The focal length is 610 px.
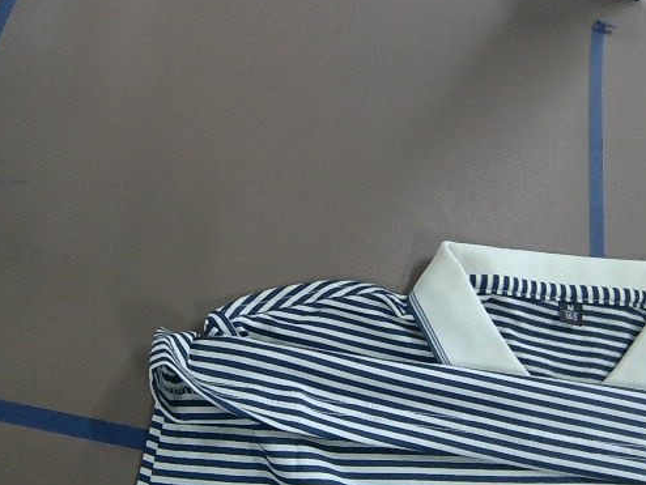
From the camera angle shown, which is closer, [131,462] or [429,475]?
[131,462]

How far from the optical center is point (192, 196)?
0.353 metres

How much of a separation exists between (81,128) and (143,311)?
118 mm

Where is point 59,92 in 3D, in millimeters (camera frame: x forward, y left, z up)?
(357, 159, 91)

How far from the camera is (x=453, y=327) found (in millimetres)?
352

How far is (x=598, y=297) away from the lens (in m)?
0.377

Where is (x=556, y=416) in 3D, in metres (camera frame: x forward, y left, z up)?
(0.348, -0.129, -0.096)

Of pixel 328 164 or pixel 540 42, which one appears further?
pixel 540 42

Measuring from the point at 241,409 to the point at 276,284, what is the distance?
0.243 ft

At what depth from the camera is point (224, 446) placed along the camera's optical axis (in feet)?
1.018

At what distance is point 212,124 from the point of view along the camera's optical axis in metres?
0.371

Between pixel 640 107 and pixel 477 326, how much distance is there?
21.8cm

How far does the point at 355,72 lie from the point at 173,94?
12.1 cm

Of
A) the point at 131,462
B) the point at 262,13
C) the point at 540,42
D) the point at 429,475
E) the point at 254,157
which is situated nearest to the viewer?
the point at 131,462

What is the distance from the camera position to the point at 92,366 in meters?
0.311

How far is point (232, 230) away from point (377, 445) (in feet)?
0.464

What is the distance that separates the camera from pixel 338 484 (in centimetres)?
31.3

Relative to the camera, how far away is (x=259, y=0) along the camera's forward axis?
40.9 cm

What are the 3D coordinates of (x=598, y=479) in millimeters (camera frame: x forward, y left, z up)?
(341, -149, -128)

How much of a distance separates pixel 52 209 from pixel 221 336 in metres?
0.119

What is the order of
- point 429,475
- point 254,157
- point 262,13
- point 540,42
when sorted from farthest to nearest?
1. point 540,42
2. point 262,13
3. point 254,157
4. point 429,475

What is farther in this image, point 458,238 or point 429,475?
point 458,238

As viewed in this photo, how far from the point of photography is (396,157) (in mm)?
389
